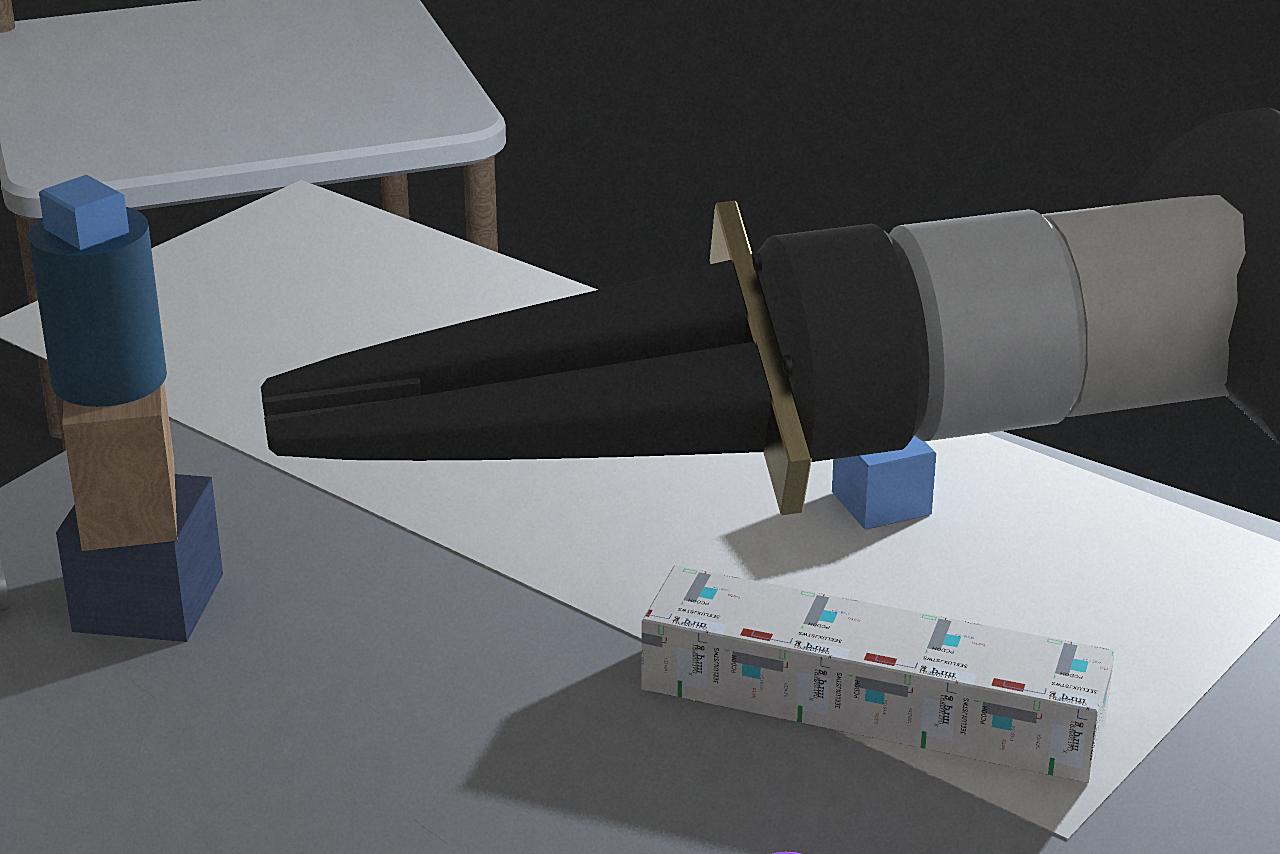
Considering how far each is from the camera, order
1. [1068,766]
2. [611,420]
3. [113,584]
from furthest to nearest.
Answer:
[113,584] > [1068,766] > [611,420]

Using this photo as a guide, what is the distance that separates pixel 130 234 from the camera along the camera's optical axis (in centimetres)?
94.4

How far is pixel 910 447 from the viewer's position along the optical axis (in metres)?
1.088

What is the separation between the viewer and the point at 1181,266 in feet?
1.893

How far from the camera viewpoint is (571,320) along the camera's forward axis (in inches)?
22.77

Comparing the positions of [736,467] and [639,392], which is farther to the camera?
[736,467]

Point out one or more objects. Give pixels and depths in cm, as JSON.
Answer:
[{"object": "box", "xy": [878, 671], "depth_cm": 93.7}]

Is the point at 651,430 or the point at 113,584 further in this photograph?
the point at 113,584

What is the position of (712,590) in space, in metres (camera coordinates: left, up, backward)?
(-0.031, -0.071, -0.983)

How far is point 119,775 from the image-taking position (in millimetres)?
938

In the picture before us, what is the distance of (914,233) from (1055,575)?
509mm

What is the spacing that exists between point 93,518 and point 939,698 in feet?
1.206

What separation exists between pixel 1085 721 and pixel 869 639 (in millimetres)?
96

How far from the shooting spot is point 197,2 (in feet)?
7.472

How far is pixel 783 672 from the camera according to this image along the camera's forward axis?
95.4cm

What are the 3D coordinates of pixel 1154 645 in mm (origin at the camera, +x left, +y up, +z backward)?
(-229, -97, -1012)

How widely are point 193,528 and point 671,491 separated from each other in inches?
9.48

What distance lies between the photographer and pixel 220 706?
0.977 m
